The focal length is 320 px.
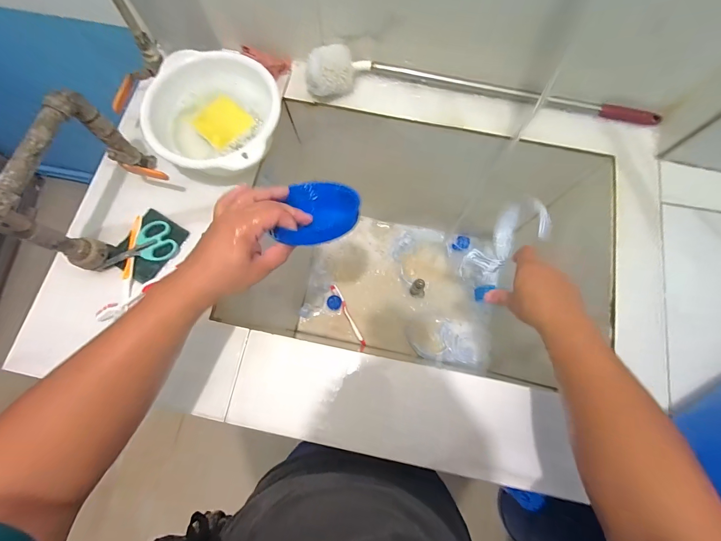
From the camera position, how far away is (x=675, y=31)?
0.455 meters

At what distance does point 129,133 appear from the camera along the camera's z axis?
0.565m

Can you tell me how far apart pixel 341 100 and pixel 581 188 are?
1.560 feet

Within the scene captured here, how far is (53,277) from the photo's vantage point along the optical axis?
0.502 metres

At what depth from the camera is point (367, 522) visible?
30.7 centimetres

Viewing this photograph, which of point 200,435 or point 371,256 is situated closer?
point 371,256

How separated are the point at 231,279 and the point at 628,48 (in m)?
0.666

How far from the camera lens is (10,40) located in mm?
1165

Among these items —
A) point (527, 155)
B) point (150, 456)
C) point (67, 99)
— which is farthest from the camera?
point (150, 456)

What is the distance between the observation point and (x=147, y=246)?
498mm

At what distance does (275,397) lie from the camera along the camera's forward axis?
0.475 m

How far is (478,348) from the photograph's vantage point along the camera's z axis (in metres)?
0.836

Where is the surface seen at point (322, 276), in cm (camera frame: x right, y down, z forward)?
(-10.6, 1.6, 91.2)

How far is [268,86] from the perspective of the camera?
1.605ft

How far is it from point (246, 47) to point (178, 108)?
187 millimetres

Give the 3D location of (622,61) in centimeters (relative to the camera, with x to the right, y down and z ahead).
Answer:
(41.2, -32.9, 51.1)

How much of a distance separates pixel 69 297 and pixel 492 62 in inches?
32.87

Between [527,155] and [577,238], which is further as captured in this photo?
[527,155]

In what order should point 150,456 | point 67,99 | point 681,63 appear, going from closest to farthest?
point 67,99, point 681,63, point 150,456

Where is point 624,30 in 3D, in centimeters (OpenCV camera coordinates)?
(39.6, -36.0, 48.6)

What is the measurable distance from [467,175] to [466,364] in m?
0.502

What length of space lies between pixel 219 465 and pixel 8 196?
129.0 centimetres

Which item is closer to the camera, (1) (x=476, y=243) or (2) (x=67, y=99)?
(2) (x=67, y=99)
